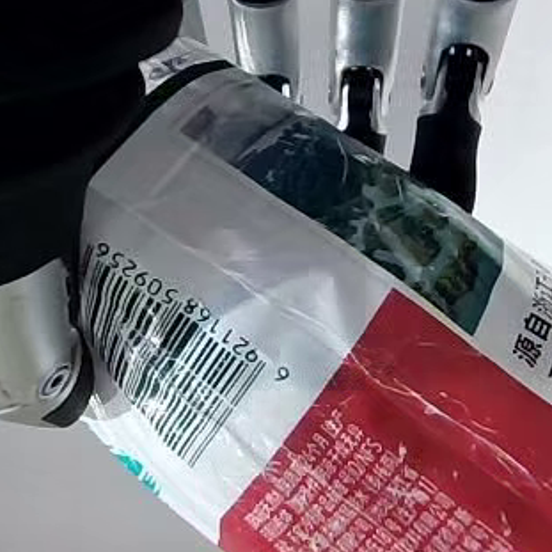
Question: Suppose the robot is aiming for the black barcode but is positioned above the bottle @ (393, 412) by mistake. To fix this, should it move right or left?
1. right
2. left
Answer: 2

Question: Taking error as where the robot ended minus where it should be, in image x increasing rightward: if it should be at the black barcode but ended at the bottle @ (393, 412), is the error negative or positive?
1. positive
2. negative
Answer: 1

